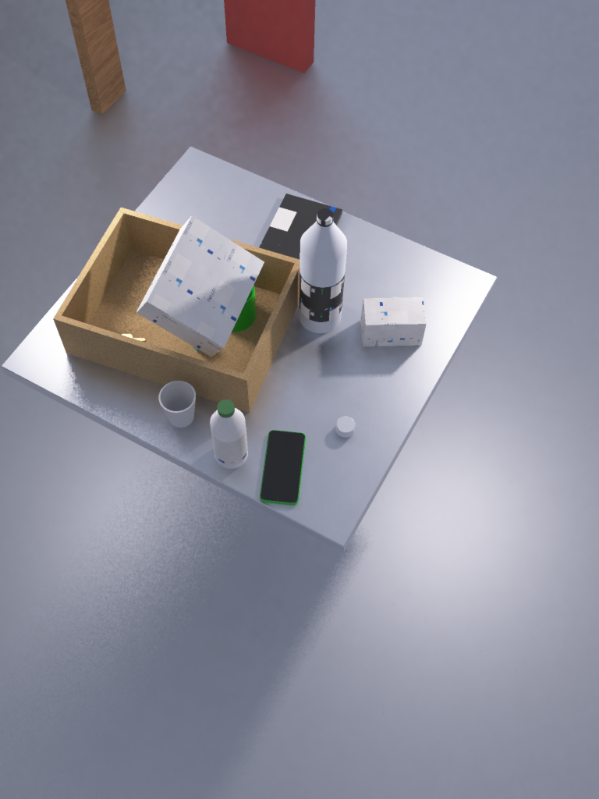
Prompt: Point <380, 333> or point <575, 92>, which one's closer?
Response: point <380, 333>

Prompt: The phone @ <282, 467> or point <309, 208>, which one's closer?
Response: the phone @ <282, 467>

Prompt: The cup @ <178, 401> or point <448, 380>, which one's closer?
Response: the cup @ <178, 401>

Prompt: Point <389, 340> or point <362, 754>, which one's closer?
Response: point <389, 340>

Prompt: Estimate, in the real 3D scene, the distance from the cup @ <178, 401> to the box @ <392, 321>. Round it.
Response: about 0.4 meters

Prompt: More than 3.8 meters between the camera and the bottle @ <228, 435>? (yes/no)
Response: no

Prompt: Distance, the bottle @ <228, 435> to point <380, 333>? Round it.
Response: about 0.4 meters

